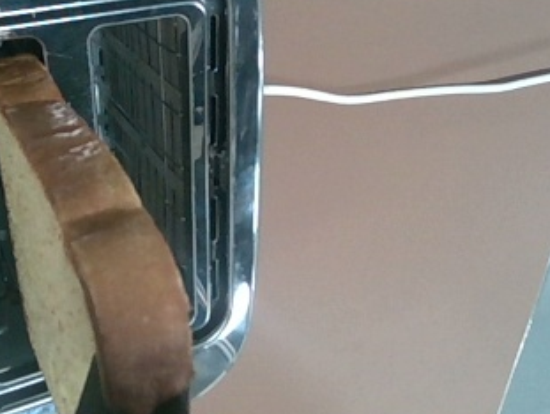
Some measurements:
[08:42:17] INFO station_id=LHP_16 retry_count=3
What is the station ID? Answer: The station ID is LHP_16.
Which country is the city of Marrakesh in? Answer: Morocco
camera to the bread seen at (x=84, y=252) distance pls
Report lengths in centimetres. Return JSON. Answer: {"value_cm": 13.3}
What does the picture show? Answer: A thick slice of bread is held over a shiny metal toaster on a plain, pinkish-brown surface.
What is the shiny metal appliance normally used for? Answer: Browning slices of bread
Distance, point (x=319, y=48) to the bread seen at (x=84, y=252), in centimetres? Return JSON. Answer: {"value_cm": 39.4}
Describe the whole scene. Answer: A shiny silver toaster with open slots sits on a plain pinkish-brown surface, with a thick slice of brown-crusted bread over its left side. A white cord runs across the surface to the right of the toaster. A pale grey edge shows in the lower right corner.
